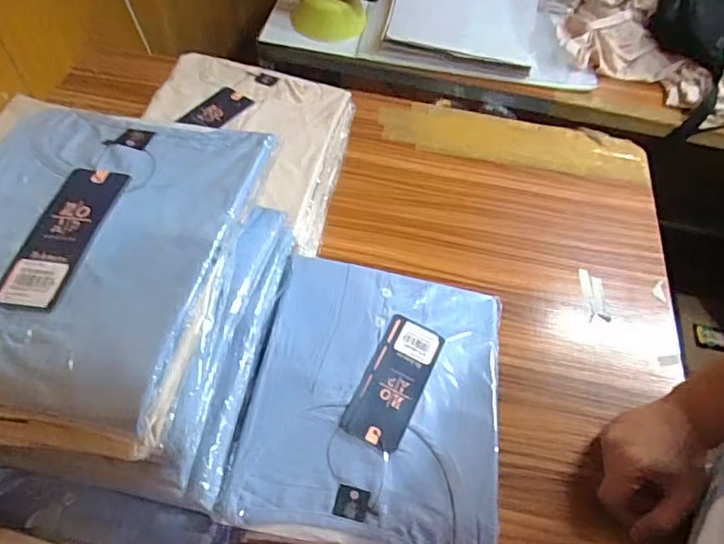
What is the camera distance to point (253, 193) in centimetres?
40.3

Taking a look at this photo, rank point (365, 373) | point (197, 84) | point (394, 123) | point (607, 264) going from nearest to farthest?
point (365, 373) < point (197, 84) < point (607, 264) < point (394, 123)

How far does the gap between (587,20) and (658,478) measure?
31.93 inches

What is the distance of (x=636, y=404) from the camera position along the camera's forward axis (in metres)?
0.575

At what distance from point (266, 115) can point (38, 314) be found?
0.344 m

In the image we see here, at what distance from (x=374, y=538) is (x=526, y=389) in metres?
0.258

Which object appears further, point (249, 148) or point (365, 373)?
point (365, 373)

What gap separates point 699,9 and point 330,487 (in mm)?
963

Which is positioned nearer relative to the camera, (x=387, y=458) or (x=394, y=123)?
(x=387, y=458)

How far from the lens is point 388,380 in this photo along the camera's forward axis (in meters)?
0.457

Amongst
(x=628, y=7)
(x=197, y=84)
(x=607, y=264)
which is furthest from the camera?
(x=628, y=7)

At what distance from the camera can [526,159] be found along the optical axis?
77.5cm

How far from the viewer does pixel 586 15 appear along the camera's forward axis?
0.961 m

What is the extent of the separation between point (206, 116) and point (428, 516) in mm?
454

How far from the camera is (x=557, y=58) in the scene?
0.902 meters

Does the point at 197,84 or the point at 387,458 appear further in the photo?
the point at 197,84

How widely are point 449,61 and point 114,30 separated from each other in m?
0.555

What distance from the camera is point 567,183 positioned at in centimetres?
76.1

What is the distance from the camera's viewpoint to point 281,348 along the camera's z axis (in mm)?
466

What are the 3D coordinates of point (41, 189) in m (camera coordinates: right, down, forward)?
(-0.229, -0.059, 0.367)

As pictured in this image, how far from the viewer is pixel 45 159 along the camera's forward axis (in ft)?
1.282

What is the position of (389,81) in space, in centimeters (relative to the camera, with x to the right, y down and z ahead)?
(4.7, -32.6, 89.2)

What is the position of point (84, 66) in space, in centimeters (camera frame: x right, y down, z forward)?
(-44.6, -32.9, 82.2)
